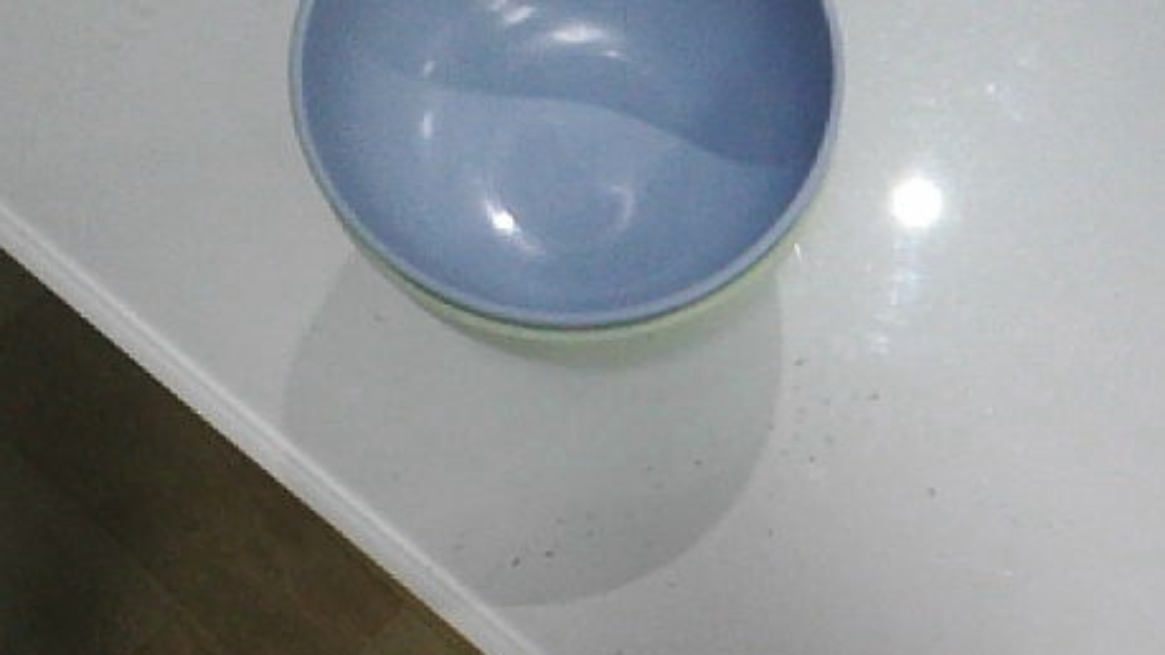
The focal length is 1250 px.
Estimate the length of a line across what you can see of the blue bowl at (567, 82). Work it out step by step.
Actual size ≈ 13.4 cm
Edge pixels: (293, 104), (836, 104)
Apparent size = 836 − 293 = 543 px
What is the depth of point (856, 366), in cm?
36.5
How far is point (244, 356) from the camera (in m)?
0.365
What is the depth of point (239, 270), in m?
0.374
